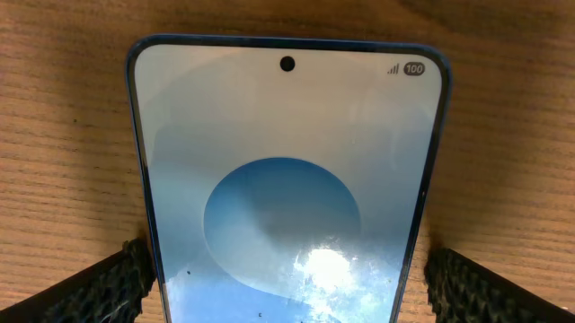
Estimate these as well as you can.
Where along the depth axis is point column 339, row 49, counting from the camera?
About 6.5 cm.
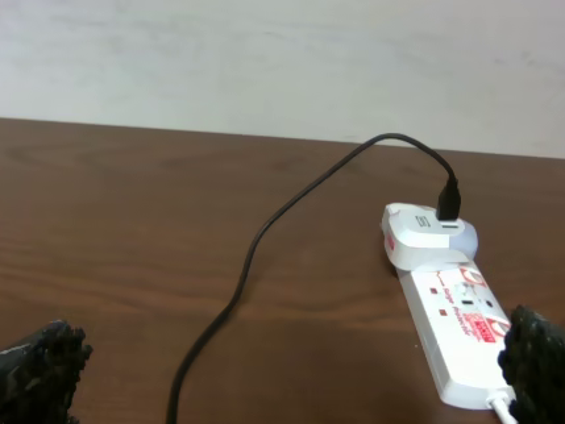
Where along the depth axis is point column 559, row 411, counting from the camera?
About 7.8 cm.
